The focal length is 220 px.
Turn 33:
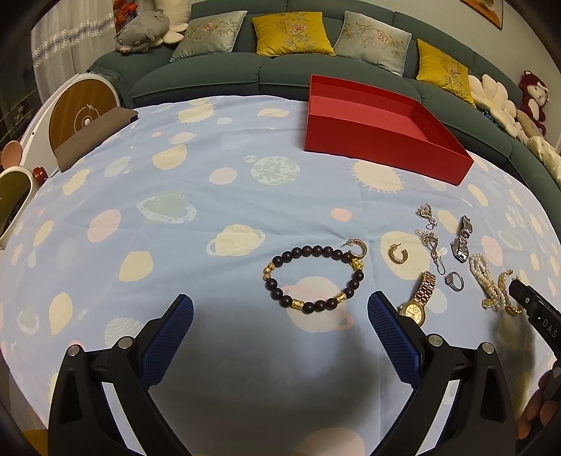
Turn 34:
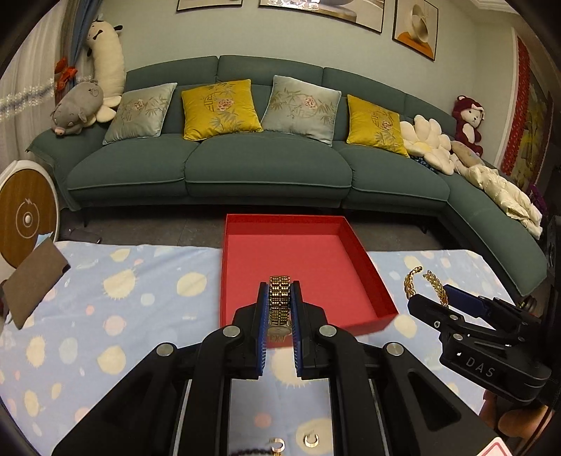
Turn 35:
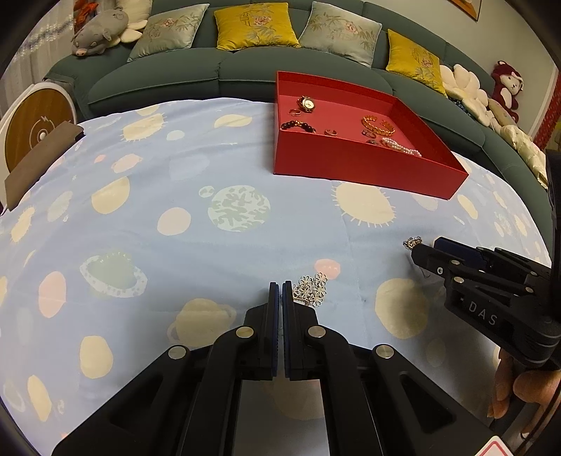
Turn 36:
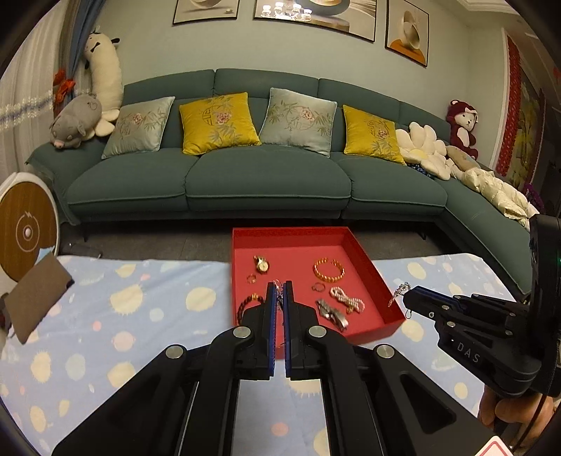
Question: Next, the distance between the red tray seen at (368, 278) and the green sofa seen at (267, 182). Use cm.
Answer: 59.6 cm

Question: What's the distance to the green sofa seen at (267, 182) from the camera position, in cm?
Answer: 84.4 cm

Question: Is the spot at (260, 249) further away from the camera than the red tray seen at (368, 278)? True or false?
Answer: True

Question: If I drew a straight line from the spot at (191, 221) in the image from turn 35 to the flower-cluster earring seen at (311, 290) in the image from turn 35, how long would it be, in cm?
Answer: 10.6 cm

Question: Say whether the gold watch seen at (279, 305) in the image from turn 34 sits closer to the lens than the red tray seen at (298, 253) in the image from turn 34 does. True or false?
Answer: True

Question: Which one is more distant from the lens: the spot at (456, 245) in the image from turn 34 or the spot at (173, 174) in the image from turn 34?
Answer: The spot at (456, 245) in the image from turn 34

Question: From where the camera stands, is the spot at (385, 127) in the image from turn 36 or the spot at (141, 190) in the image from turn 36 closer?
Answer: The spot at (141, 190) in the image from turn 36

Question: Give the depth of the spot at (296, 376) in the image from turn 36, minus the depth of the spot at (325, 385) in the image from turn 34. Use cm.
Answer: -15.7 cm

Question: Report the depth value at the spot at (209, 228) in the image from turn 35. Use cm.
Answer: 16.2 cm

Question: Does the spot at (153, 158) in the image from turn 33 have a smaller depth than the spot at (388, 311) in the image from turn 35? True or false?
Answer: False

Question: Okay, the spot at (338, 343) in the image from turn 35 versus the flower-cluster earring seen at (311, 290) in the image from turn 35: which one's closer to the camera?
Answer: The spot at (338, 343) in the image from turn 35

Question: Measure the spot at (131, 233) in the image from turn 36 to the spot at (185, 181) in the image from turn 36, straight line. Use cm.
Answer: 56.2 cm

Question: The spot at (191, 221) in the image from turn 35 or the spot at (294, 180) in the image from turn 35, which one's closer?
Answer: The spot at (191, 221) in the image from turn 35

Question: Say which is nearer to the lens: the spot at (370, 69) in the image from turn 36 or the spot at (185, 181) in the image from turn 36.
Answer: The spot at (185, 181) in the image from turn 36

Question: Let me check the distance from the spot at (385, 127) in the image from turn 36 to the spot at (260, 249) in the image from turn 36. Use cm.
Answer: 128.8 cm

